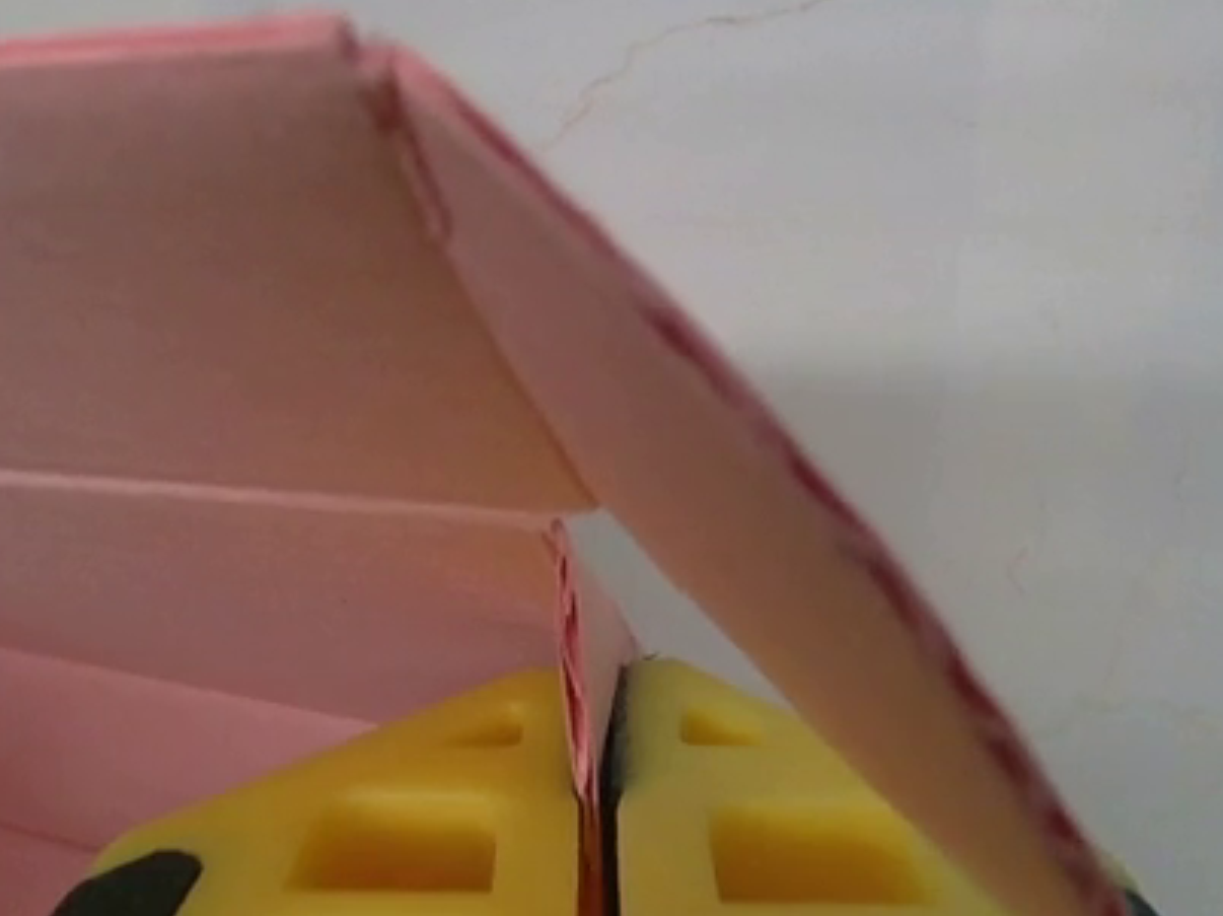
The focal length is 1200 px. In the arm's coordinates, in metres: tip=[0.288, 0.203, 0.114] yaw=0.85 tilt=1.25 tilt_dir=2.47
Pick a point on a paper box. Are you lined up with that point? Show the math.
Paper box: pixel (31, 269)
Going straight down, the gripper lands at: (601, 735)
Error right in the picture ≈ -0.024 m
Error up in the picture ≈ 0.005 m
Picture right, in the arm's axes = (cos(yaw), sin(yaw)) = (cos(0.85), sin(0.85)) = (0.660, 0.751)
Picture up, in the arm's axes = (-sin(yaw), cos(yaw)) = (-0.751, 0.660)
Move = error right × picture right + error up × picture up = -0.024 × (0.660, 0.751) + 0.005 × (-0.751, 0.660) = (-0.020, -0.015) m
Target = tip + move = (0.288, 0.203) + (-0.020, -0.015) = (0.268, 0.188) m
Length of the move = √((-0.020)² + (-0.015)²) = 0.025 m
Lined up (within 0.02 m)? 0.025 ≥ 0.02, so no
